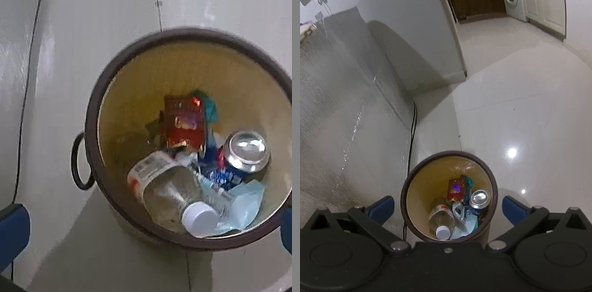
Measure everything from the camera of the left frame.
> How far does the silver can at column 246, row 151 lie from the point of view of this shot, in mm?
460
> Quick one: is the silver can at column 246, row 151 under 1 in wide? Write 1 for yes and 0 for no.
0
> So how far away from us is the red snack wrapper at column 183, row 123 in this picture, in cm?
49.7
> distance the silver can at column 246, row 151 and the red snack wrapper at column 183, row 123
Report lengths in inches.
3.6
